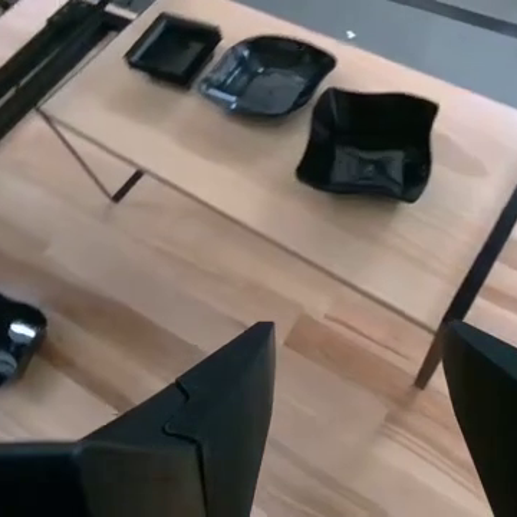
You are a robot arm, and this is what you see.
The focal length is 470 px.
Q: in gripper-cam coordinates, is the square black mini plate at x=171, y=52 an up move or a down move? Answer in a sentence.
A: For the fingers to point right at the square black mini plate at x=171, y=52, the wrist-cam view says move up.
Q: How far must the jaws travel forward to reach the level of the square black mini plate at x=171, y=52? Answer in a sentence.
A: Counting only the direction the gripper points, the square black mini plate at x=171, y=52 is ahead of the jaw tips by 34.6 cm.
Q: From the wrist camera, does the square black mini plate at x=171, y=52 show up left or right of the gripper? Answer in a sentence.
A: Relative to the gripper, the square black mini plate at x=171, y=52 is on the left.
